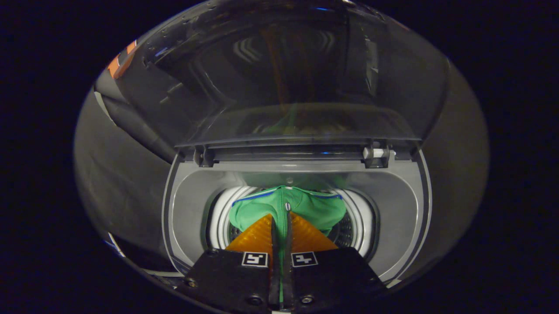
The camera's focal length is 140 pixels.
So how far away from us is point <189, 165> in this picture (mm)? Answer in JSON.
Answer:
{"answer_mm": 202}
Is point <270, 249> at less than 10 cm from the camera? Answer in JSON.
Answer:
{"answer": true}
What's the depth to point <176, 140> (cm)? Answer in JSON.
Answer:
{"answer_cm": 17.6}
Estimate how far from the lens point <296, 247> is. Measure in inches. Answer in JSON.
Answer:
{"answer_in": 2.9}
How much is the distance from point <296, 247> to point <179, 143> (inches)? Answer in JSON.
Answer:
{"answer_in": 8.9}
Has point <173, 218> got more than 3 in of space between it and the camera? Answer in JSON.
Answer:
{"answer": true}
